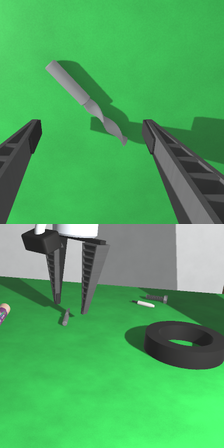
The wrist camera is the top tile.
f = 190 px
Question: Horizontal and vertical move so the jaws point at the drill bit? Answer in a sentence.
Answer: To line the gripper up with the drill bit, it should move 0.2 inches to the left and 0.5 inches up.

Question: Tell me the along-axis distance from the gripper's tips to the drill bit. Answer in a sentence.
Answer: Projected onto the approach axis, the distance from the fingertips to the drill bit comes to 0.3 inches.

